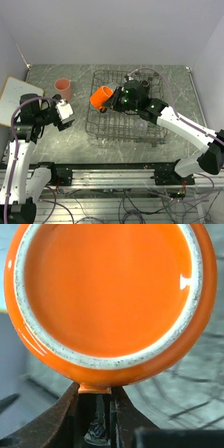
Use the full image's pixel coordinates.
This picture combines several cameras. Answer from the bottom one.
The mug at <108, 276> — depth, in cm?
10.8 centimeters

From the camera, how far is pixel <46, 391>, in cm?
64.4 centimeters

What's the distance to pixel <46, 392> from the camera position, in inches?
25.3 inches

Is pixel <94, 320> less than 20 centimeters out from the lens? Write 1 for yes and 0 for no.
1

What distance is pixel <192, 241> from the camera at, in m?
0.108 meters

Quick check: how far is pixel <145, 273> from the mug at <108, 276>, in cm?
1.4 centimeters

